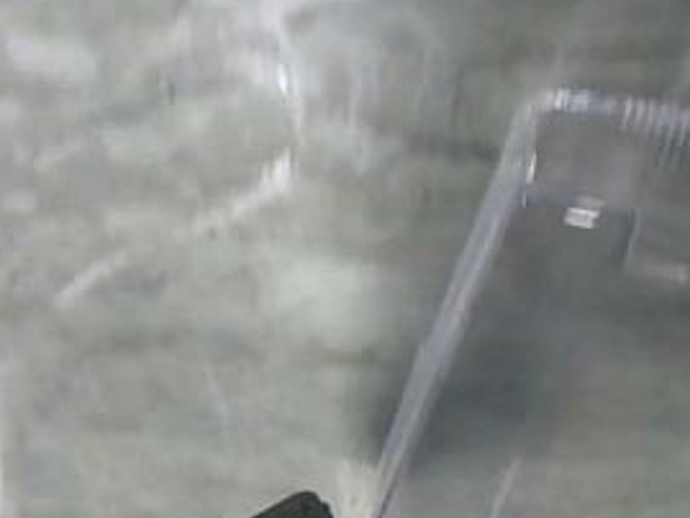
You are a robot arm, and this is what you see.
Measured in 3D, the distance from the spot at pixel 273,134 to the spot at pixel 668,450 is 0.062 m.
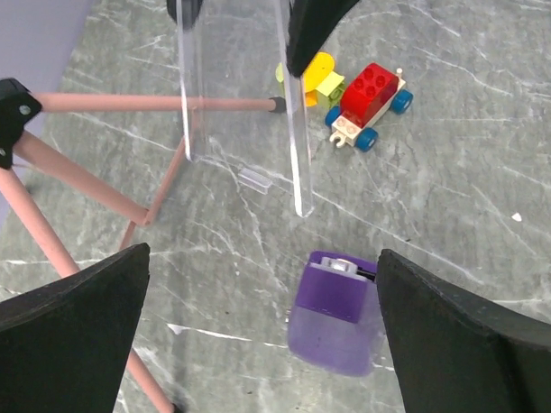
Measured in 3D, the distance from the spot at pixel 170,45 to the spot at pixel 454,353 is 0.594 m.
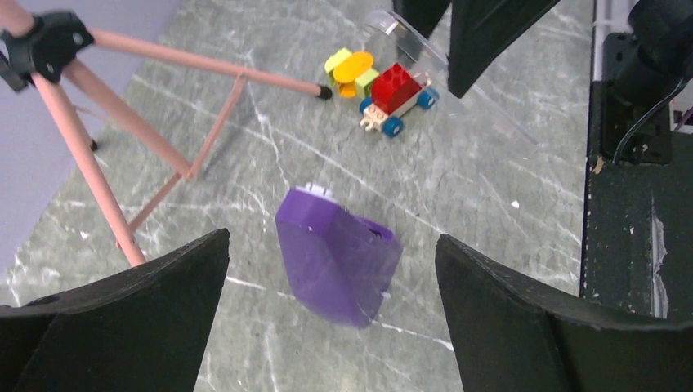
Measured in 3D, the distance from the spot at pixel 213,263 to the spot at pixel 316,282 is 0.168 m.
